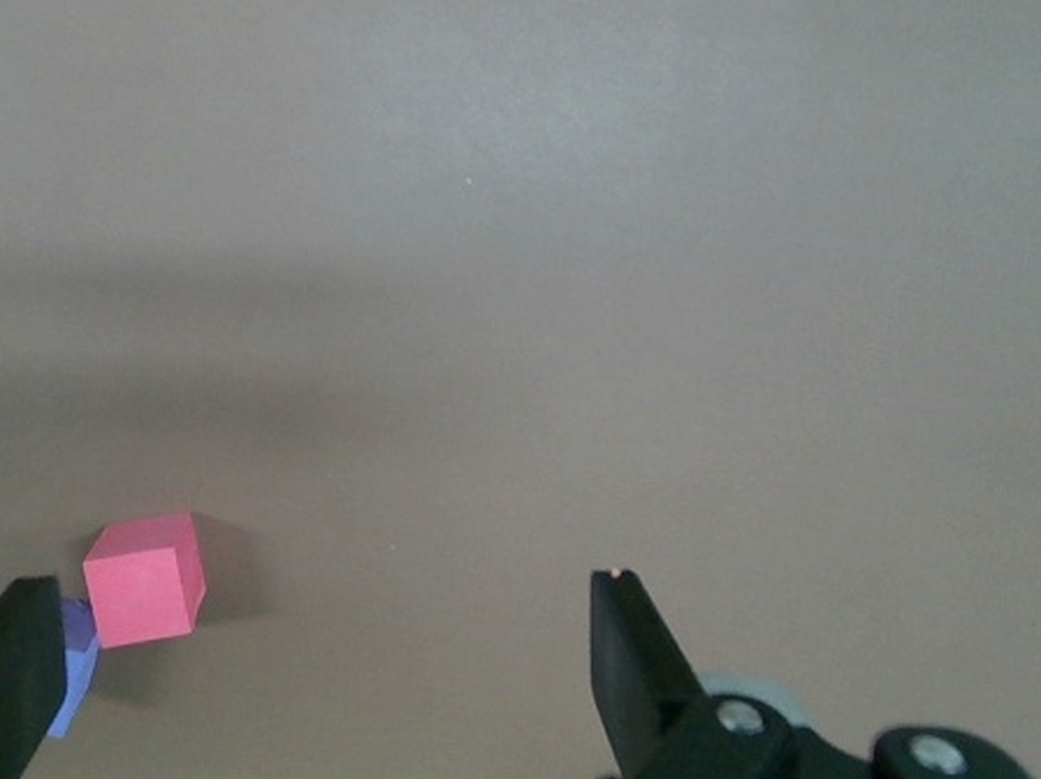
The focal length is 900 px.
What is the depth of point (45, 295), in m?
0.60
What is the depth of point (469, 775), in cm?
64.0
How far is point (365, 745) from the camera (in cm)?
63.7
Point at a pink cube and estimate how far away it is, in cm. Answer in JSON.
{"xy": [142, 566], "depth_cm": 56.1}
